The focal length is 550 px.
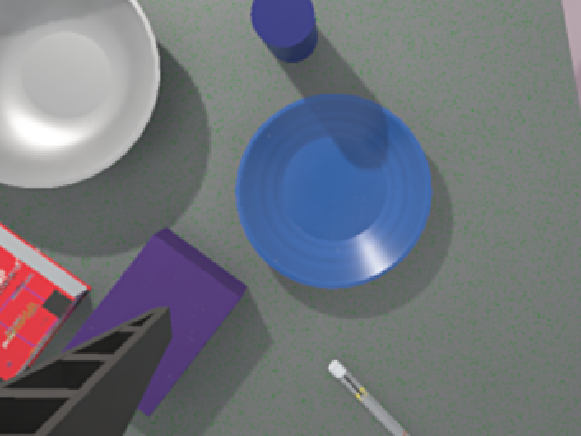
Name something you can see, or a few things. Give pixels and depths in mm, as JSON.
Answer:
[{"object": "box", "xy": [176, 288], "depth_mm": 416}, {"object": "plate", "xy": [333, 191], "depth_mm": 425}, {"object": "cylinder", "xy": [285, 22], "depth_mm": 337}, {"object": "pencil", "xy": [372, 405], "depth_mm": 445}, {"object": "bowl", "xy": [33, 68], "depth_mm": 427}]

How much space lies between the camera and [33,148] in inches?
16.75

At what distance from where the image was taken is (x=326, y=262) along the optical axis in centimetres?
42.6

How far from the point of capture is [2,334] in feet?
1.427

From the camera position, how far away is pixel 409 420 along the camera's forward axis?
45.4 cm

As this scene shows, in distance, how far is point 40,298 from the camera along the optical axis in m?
0.429

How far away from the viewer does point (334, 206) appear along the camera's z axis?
1.401ft

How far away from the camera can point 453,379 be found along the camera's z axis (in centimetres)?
44.6

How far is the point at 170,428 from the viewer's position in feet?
1.534
